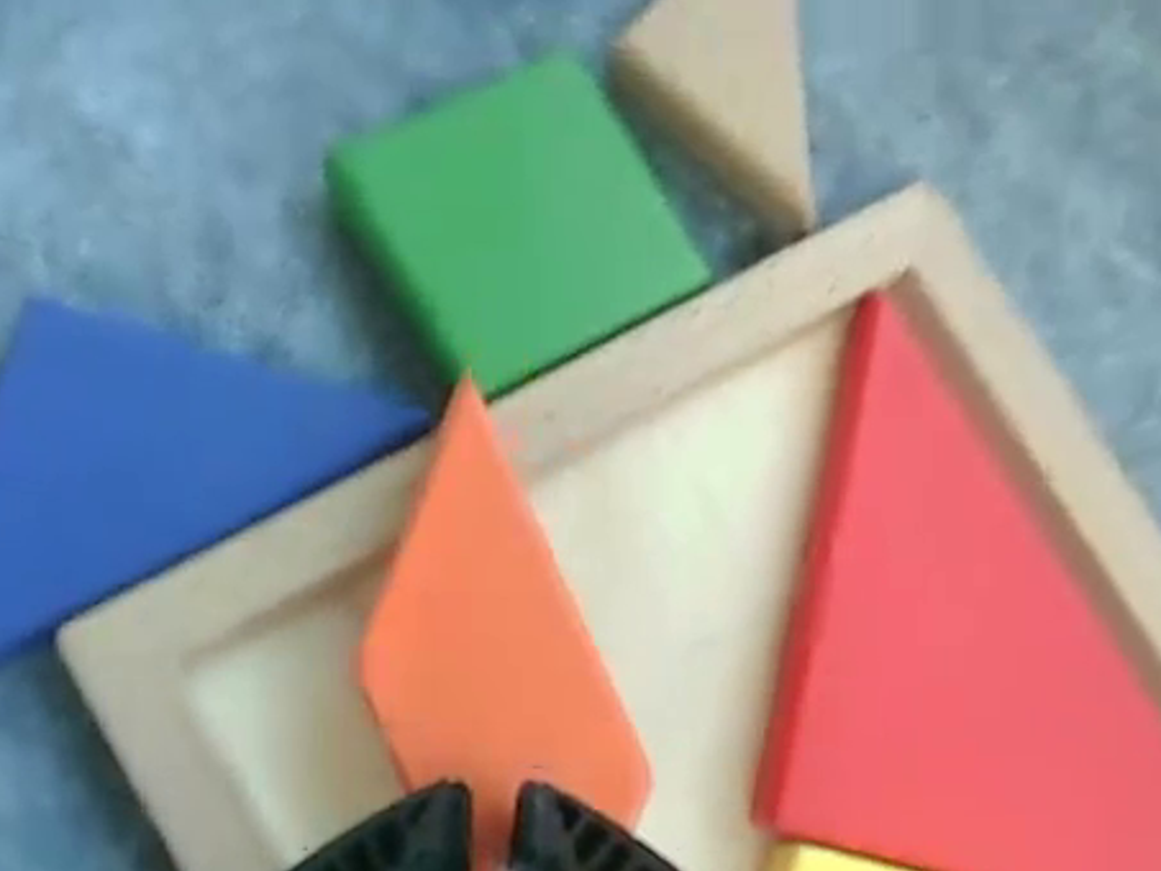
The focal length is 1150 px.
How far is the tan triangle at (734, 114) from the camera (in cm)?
12.6
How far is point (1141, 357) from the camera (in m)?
0.131
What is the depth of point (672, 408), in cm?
12.1
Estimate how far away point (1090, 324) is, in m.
0.131
